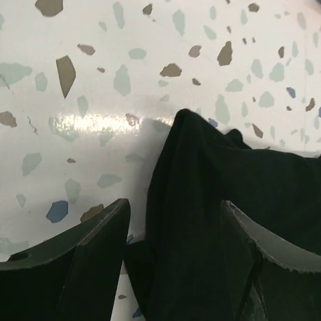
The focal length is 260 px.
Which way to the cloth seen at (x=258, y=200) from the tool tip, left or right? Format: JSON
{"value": "right"}
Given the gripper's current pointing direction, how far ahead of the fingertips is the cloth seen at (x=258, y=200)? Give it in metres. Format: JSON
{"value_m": 0.052}
